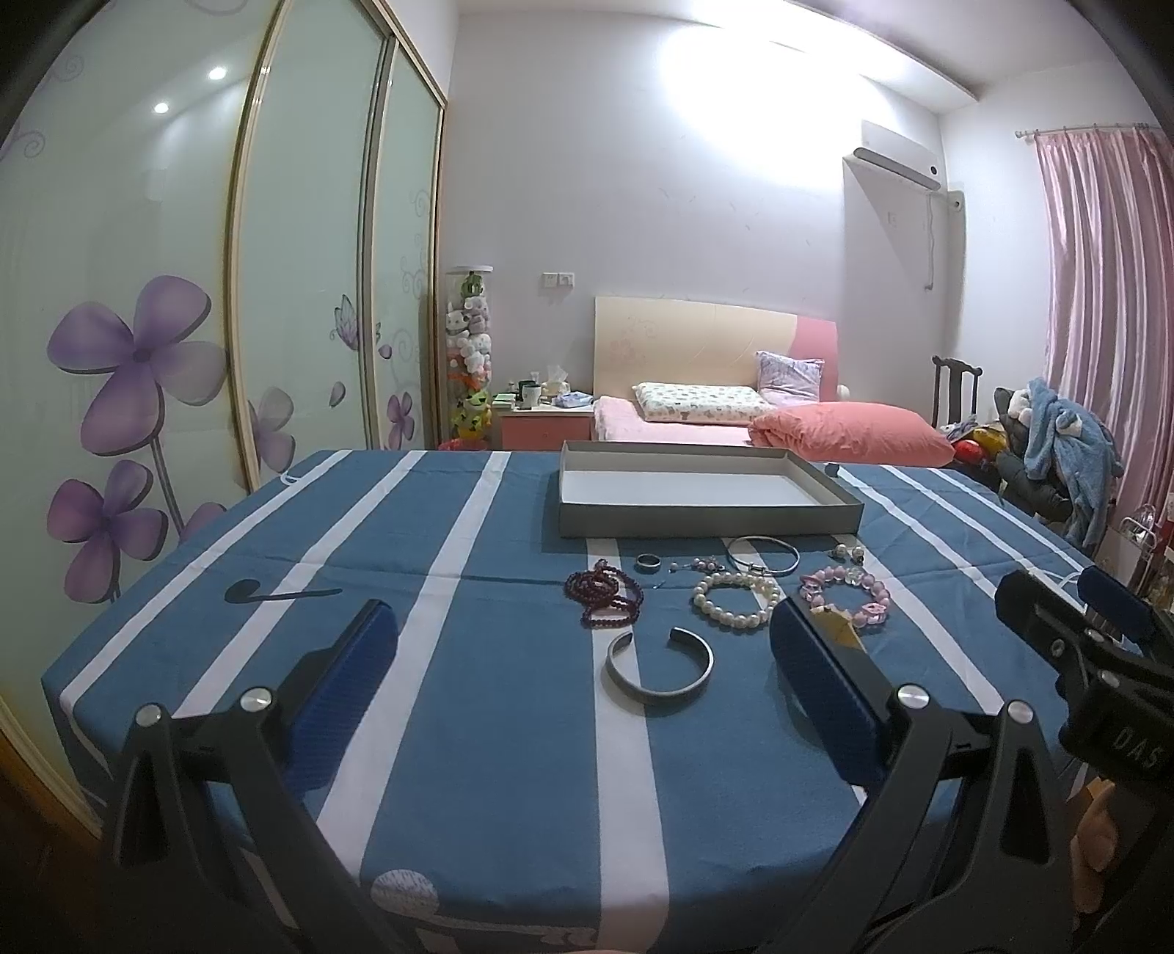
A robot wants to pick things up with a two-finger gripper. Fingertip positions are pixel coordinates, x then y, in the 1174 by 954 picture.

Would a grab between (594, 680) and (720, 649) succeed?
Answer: Yes

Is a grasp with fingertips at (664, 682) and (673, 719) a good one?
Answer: Yes

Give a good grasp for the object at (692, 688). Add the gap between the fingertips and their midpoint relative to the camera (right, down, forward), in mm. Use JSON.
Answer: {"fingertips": [[591, 655], [727, 676]], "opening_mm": 88, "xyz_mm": [46, 117, 260]}

